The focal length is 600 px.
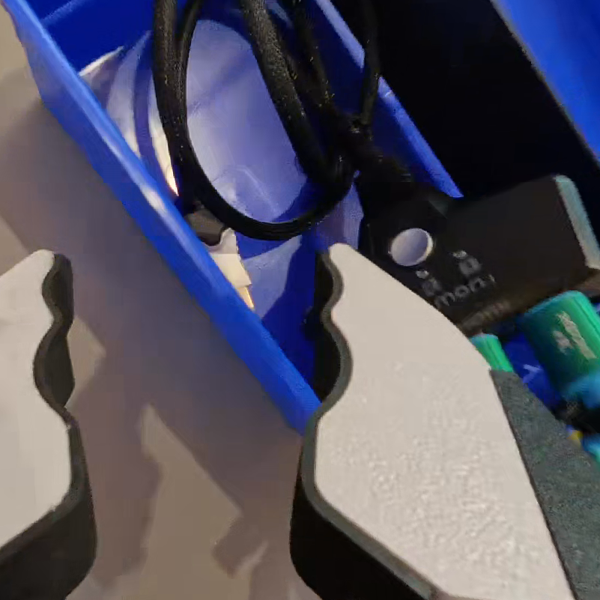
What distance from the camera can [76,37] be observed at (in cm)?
21.3

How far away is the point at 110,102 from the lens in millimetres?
245

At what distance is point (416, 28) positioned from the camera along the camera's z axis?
0.251m

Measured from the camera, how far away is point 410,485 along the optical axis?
7.7 cm

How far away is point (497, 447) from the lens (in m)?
0.084

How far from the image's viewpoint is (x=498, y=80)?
0.791 feet

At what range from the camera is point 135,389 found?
25.0 centimetres

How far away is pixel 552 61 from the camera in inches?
13.25

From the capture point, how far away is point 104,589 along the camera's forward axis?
244 millimetres
